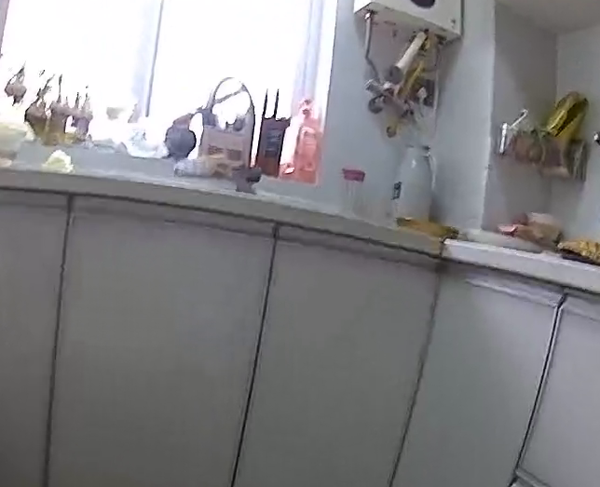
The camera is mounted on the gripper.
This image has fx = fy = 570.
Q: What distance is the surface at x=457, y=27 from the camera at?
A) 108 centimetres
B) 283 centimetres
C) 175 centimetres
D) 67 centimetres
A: C)
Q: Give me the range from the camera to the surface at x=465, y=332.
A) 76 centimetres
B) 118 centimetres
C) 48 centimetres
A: B)
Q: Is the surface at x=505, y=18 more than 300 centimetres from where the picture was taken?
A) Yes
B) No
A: B)
